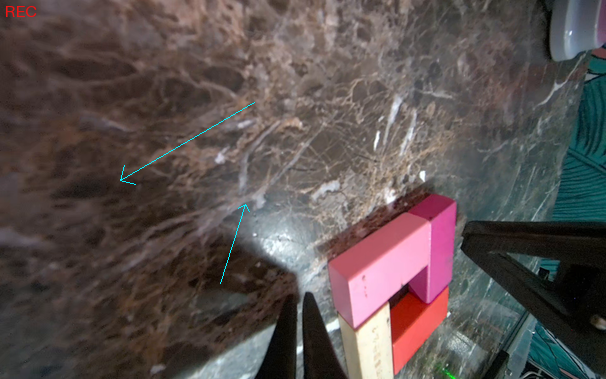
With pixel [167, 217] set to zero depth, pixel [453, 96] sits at 6.5 centimeters.
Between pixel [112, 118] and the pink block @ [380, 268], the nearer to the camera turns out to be pixel [112, 118].
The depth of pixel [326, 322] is 11.3 centimeters.
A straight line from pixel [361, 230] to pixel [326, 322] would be 5.0 centimeters long.
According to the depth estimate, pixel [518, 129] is 19.7 centimeters from the camera.
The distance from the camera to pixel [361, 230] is 11.2 centimeters.
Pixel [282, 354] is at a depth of 6.3 centimeters.
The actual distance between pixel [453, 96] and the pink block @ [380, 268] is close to 10.8 centimeters.
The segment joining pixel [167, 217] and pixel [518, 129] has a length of 28.4 centimeters.
